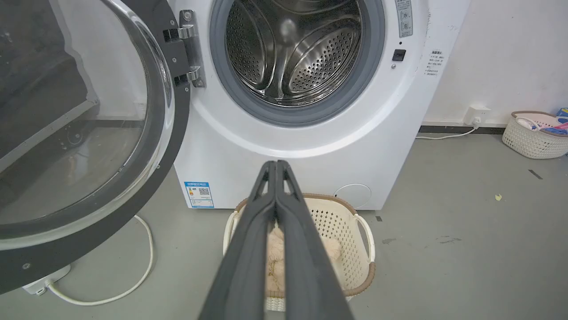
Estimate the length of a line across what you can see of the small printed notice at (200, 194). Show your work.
Real size ≈ 6.8 cm
Opposite edges: (188, 197), (210, 192)
Size in the image = √((210 - 188)² + (197 - 192)²) = 23 px
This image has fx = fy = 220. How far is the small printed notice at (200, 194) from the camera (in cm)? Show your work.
Depth = focal length × real size / size in the image = 220 × 6.8 / 23 = 65.0 cm
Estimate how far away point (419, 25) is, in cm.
38.6
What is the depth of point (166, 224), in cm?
65.6
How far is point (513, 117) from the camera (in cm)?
100.5
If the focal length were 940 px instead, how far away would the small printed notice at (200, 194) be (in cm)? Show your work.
Depth = focal length × real size / size in the image = 940 × 6.8 / 23 = 277.9 cm
